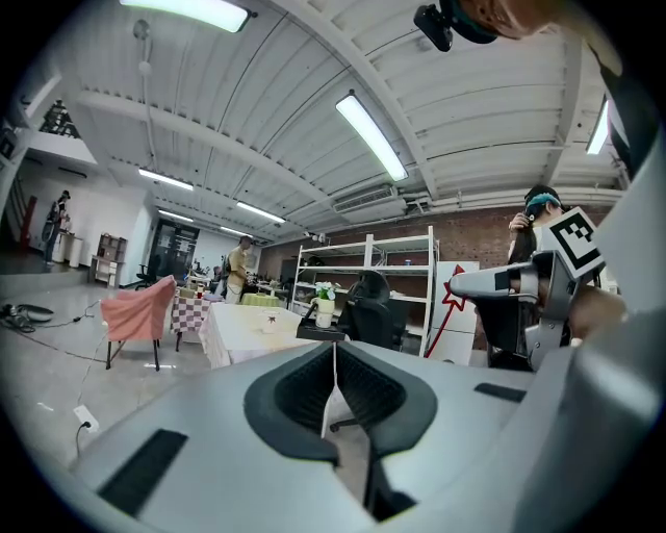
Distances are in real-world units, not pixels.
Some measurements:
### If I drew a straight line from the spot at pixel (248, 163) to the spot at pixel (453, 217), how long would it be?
roughly 11.9 ft

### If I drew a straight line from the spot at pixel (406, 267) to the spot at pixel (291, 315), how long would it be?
roughly 5.4 ft

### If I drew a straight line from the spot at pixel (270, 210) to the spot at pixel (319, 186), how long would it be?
roughly 6.3 ft

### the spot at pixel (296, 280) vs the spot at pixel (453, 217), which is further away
the spot at pixel (296, 280)

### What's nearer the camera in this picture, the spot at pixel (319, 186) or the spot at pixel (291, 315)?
the spot at pixel (291, 315)

